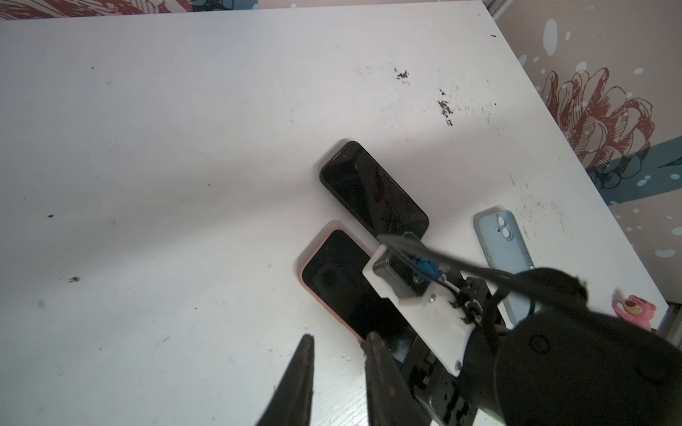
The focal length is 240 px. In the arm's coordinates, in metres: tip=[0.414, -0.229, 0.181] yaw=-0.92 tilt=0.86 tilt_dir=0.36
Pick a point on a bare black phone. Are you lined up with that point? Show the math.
Bare black phone: pixel (372, 192)
Going straight down, the gripper lands at: (286, 319)
Offset right in the image ≈ 0.096 m
Offset up in the image ≈ 0.137 m
Image right, in the arm's axes = (cos(yaw), sin(yaw)) = (cos(-0.92), sin(-0.92)) = (0.606, -0.796)
Image up, in the arm's axes = (-sin(yaw), cos(yaw)) = (0.796, 0.606)
Move = offset right × image right + offset up × image up = 0.096 × (0.606, -0.796) + 0.137 × (0.796, 0.606) = (0.167, 0.007) m
New position = tip + move = (0.414, -0.229) + (0.167, 0.007) = (0.581, -0.222) m
Length of the move = √(0.167² + 0.007²) = 0.167 m
Lined up (within 0.02 m)? 0.167 ≥ 0.02, so no
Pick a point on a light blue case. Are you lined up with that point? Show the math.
Light blue case: pixel (503, 254)
Going straight down, the gripper lands at: (286, 319)
Offset right in the image ≈ 0.315 m
Offset up in the image ≈ 0.075 m
Image right, in the arm's axes = (cos(yaw), sin(yaw)) = (cos(-0.92), sin(-0.92)) = (0.606, -0.796)
Image up, in the arm's axes = (-sin(yaw), cos(yaw)) = (0.796, 0.606)
Move = offset right × image right + offset up × image up = 0.315 × (0.606, -0.796) + 0.075 × (0.796, 0.606) = (0.251, -0.205) m
New position = tip + move = (0.414, -0.229) + (0.251, -0.205) = (0.665, -0.434) m
Length of the move = √(0.251² + (-0.205)²) = 0.324 m
Lined up (within 0.02 m)? 0.324 ≥ 0.02, so no
